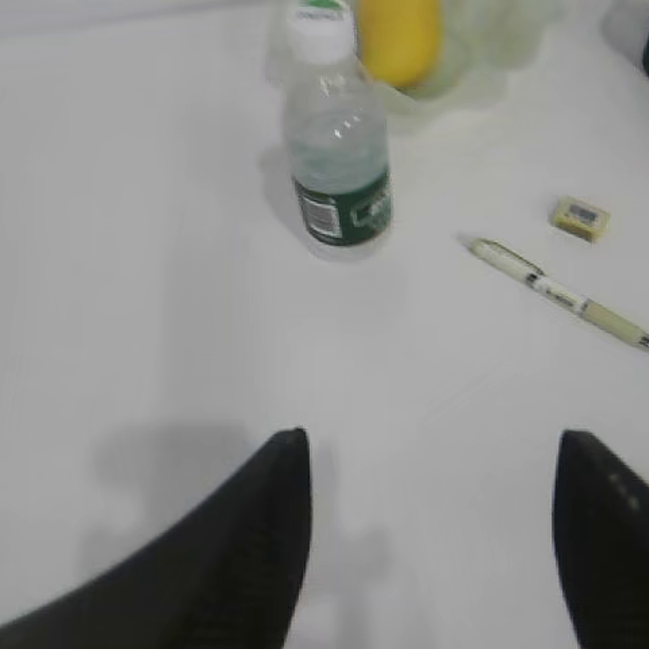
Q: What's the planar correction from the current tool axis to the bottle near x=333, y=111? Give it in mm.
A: To center the bottle near x=333, y=111 on the tool axis, the gripper moves 48 millimetres to the left and 43 millimetres up.
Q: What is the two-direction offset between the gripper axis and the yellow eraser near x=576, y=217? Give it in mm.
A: It's 102 millimetres to the right and 32 millimetres down in the gripper's frame.
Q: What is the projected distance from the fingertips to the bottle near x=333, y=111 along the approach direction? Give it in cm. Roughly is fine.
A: 26 centimetres forward.
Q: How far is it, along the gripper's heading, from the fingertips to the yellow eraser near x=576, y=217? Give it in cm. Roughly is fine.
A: Around 34 centimetres to go.
